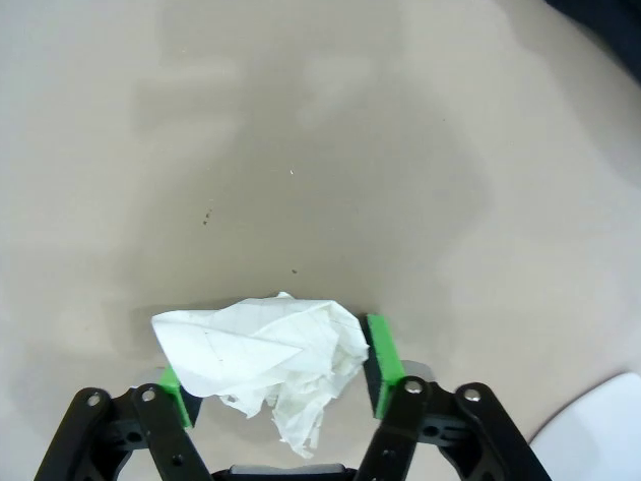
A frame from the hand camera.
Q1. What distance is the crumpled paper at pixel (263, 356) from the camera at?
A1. It's roughly 4.2 in from the lens.

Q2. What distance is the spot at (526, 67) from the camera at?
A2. It's roughly 4.4 in from the lens.

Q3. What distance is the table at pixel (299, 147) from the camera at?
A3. It's roughly 4.5 in from the lens.

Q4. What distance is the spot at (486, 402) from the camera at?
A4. It's roughly 3.6 in from the lens.

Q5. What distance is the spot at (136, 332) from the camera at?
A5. It's roughly 5.3 in from the lens.

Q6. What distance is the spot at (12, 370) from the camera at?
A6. It's roughly 5.4 in from the lens.

